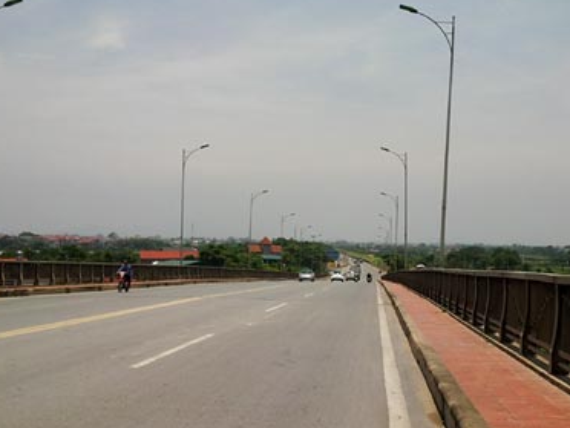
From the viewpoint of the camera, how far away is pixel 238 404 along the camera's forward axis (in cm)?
877

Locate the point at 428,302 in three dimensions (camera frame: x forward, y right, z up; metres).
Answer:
(30.06, 5.44, -3.38)

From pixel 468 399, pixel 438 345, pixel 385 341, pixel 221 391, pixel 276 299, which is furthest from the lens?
pixel 276 299

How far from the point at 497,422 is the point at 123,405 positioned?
12.8 ft

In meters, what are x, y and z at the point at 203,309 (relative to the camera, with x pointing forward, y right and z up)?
(24.37, -2.46, -2.88)

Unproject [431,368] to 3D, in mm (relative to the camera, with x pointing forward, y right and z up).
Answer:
(10235, 1895, -2007)

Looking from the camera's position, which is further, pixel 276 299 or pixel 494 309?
pixel 276 299

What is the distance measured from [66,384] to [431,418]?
14.3 feet

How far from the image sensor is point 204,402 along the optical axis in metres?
8.80

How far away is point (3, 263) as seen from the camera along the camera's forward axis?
3141 cm

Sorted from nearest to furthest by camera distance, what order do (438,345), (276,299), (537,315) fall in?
1. (537,315)
2. (438,345)
3. (276,299)

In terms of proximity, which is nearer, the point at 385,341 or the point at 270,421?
the point at 270,421

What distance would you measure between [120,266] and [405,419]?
1350 inches

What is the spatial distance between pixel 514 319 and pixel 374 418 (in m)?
5.73

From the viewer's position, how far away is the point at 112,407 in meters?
8.40

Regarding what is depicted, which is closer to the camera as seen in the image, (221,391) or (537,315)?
(221,391)

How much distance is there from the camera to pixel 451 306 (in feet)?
78.4

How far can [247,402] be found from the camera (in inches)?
349

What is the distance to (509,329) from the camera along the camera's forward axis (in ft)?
44.2

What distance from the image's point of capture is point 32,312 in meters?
21.5

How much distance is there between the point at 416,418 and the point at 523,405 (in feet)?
3.82

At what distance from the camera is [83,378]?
10226 millimetres

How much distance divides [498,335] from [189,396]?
7.55 m
